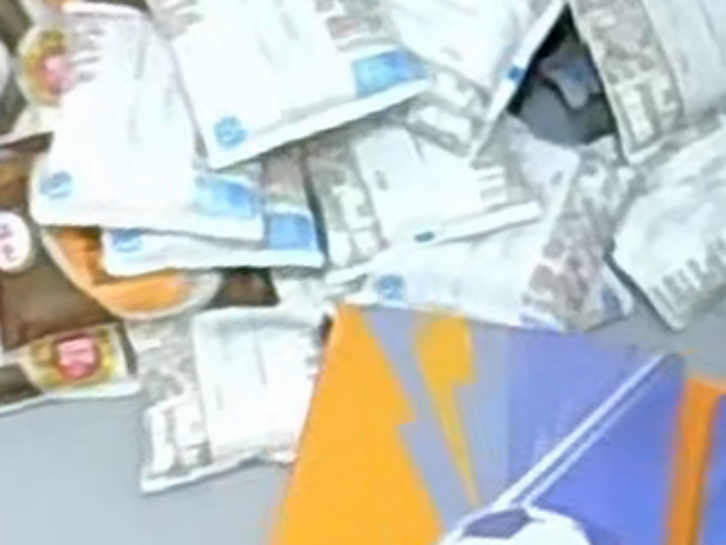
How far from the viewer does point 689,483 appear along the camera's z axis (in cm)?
64.7

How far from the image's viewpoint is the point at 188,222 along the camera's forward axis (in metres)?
0.749

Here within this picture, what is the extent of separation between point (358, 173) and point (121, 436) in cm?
16.9

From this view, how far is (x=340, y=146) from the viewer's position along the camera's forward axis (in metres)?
0.793

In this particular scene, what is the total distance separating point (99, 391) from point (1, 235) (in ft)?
0.267

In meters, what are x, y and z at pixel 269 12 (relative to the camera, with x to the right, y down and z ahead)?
(-0.041, -0.114, 0.780)

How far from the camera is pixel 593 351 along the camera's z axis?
67.6 centimetres

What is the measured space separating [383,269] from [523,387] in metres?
0.132

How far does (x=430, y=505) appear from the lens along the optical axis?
25.18 inches

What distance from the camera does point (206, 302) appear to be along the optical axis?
30.61 inches

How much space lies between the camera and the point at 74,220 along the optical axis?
2.443ft

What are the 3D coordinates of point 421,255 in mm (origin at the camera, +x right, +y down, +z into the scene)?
(25, -7, 782)

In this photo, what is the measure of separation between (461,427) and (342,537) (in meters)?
0.065

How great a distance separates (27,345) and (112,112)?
0.108 meters

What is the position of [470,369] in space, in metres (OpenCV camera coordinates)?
(0.040, 0.037, 0.674)

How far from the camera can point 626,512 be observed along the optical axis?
2.088ft

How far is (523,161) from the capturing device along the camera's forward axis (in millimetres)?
808

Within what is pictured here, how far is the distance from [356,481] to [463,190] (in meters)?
0.182
